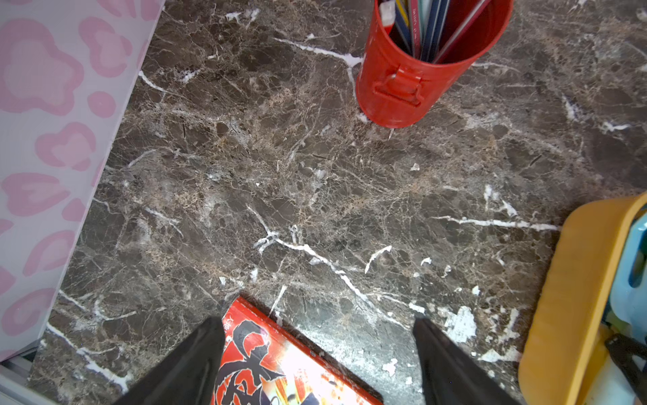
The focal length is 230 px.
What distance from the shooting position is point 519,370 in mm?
238

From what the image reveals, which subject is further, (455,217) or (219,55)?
(219,55)

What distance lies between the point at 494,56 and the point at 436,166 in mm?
139

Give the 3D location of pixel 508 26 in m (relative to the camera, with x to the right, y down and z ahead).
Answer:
(0.224, -0.193, 0.265)

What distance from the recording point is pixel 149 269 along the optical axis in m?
0.276

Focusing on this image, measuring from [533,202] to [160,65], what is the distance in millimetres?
473

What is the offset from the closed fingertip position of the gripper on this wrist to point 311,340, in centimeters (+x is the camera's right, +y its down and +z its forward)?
(-0.7, 10.0, 16.7)

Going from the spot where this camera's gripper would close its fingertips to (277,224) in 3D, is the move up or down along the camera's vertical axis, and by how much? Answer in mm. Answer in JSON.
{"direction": "up", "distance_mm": 25}

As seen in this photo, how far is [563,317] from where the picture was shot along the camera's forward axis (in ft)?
0.664

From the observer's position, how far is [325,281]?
0.866 ft

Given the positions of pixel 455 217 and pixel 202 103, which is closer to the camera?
pixel 455 217

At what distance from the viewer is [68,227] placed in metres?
0.314

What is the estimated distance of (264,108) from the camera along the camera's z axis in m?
0.278

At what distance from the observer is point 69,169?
0.294 m

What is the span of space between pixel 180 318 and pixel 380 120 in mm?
321

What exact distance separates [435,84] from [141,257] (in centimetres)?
35.7

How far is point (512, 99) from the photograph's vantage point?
26.1cm

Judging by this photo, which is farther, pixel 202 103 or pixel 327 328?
pixel 202 103

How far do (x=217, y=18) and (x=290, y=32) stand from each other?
0.096 m

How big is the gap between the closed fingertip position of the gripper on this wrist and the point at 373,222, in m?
0.182

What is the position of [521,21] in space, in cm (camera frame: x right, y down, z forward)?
(23.8, -19.8, 26.5)

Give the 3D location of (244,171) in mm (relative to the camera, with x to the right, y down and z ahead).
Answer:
(-90, -34, 276)

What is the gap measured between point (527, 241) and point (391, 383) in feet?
0.699

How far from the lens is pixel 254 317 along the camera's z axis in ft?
0.828

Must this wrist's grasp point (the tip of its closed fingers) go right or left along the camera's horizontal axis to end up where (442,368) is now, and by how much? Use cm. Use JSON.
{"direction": "right", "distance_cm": 4.2}
